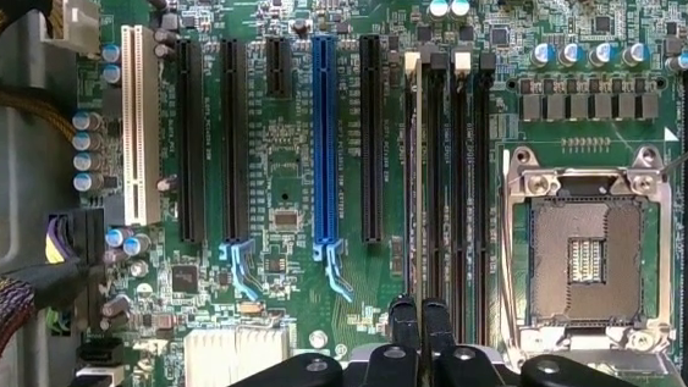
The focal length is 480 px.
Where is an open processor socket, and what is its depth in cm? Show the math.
Pixel: (587, 256)
Endpoints: (586, 169), (587, 350)
Size in the image = √((587 - 586)² + (350 - 169)²) = 181 px
Real size ≈ 8.0 cm
Depth = focal length · real size / size in the image = 480 · 8.0 / 181 = 21.2 cm
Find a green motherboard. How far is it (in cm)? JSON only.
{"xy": [280, 160], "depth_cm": 21.8}
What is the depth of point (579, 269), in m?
0.21
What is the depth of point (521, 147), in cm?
21.4
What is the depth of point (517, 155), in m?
0.21
